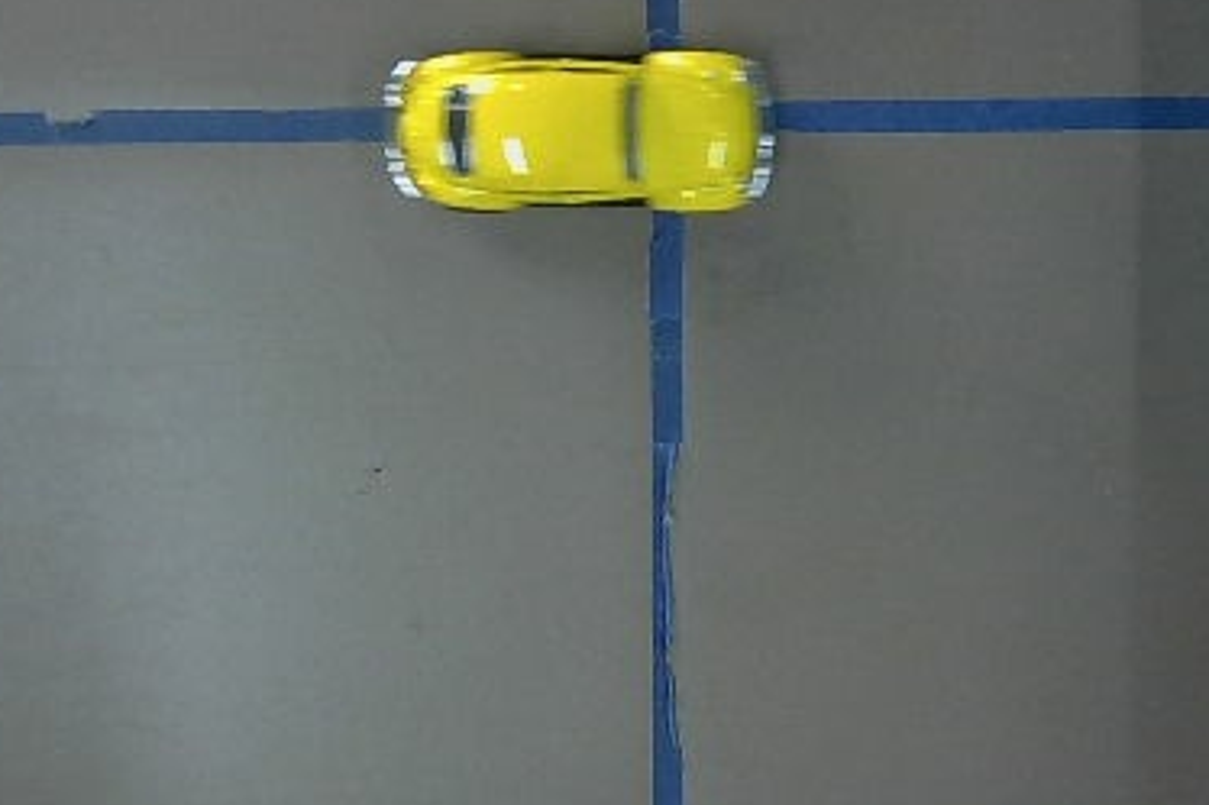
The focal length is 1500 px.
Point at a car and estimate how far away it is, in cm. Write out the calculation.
Position in the image: (492, 127)
Opposite edges: (386, 130), (770, 130)
Apparent size = 770 − 386 = 384 px
Physical size ≈ 11.8 cm
Distance from the camera = focal length × physical size ÷ apparent size = 1500 × 11.8 ÷ 384 = 46.1 cm
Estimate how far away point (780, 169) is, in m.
0.47
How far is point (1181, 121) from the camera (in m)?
0.47
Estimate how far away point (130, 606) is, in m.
0.49
